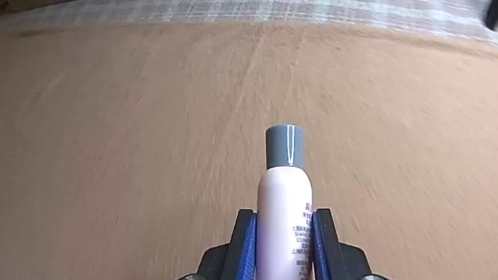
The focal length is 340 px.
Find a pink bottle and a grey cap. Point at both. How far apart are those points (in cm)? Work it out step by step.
Pink bottle: pixel (284, 239), depth ≈ 10.3 cm
Grey cap: pixel (284, 145), depth ≈ 12.1 cm
Gap in the image plane ≈ 2.9 cm
Depth gap = 12.1 − 10.3 = 1.8 cm
Distance = √(gap in the image plane² + depth gap²) = √(2.9² + 1.8²) = 3.4 cm
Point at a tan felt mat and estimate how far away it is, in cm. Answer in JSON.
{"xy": [91, 147], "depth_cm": 24.1}
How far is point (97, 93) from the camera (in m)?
0.27
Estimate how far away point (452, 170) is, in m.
0.18
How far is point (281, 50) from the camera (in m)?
0.25
